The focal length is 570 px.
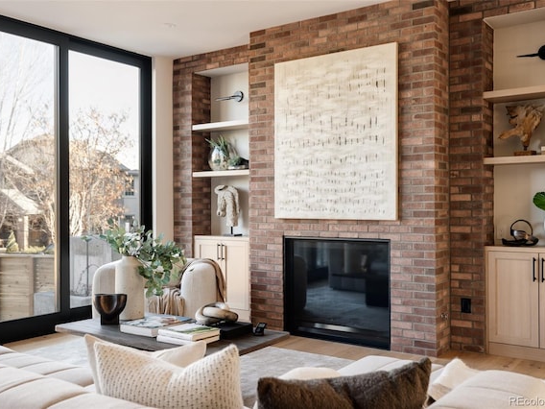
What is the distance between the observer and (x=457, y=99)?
4.41m

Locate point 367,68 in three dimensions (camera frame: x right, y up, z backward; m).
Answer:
(0.74, 1.06, -4.45)

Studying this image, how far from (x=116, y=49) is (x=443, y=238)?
357 centimetres

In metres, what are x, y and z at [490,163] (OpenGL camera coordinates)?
(1.64, 0.31, -4.28)

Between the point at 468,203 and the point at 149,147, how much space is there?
3.24 metres

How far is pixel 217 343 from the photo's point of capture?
9.94 feet

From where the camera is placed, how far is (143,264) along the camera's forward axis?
358cm

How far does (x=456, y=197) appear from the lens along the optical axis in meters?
4.42

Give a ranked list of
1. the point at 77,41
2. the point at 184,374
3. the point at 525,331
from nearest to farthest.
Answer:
the point at 184,374 → the point at 525,331 → the point at 77,41

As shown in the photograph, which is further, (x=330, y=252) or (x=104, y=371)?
(x=330, y=252)

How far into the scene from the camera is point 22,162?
187 inches

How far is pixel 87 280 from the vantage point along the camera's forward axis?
5267 millimetres

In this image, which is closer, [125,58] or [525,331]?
[525,331]

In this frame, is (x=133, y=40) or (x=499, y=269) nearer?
(x=499, y=269)

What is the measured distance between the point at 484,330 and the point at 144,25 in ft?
12.2

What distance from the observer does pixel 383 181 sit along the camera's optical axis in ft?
14.3

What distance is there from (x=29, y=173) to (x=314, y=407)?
4.29 metres

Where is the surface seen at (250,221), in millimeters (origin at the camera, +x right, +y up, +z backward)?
(-198, -154, -5197)

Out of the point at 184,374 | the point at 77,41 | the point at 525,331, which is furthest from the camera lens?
the point at 77,41

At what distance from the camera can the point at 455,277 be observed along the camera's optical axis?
4432 mm

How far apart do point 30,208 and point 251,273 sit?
6.57 ft

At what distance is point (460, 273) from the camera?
441 centimetres

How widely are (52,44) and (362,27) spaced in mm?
2687
